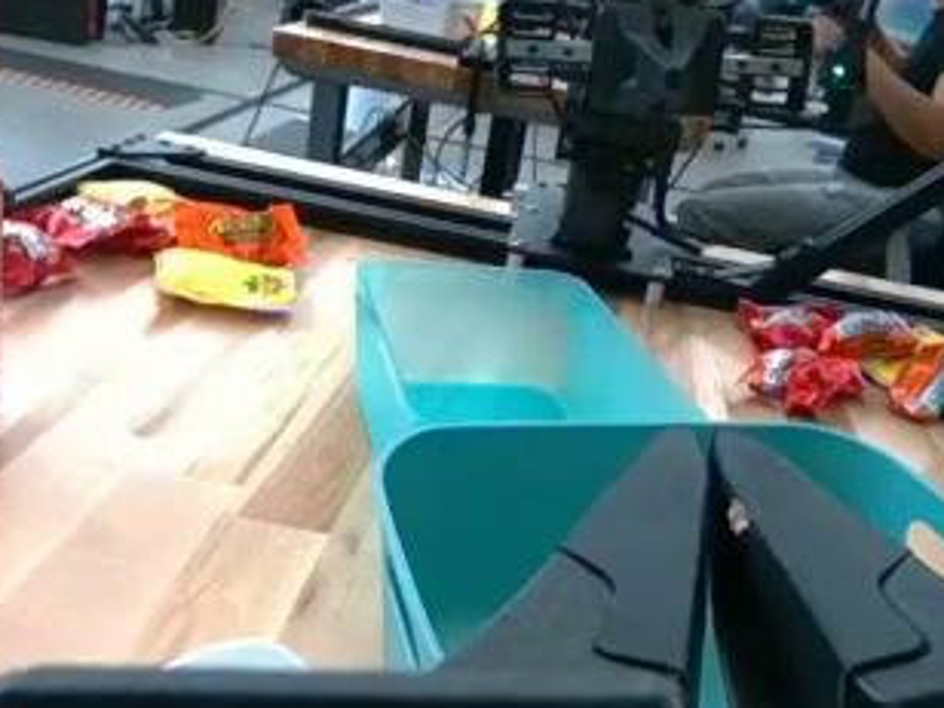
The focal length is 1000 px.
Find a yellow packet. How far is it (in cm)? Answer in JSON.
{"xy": [197, 277], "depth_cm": 59.0}
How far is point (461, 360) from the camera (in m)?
0.56
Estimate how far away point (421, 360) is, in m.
0.55
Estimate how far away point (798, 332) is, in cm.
71.0
